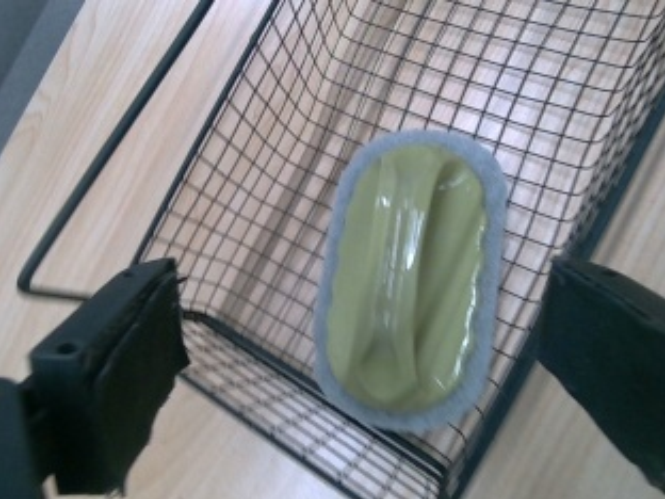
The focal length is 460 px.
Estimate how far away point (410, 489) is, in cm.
21.0
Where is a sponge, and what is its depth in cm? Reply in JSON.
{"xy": [410, 282], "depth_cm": 18.6}
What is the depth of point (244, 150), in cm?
27.2
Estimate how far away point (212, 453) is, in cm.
24.6
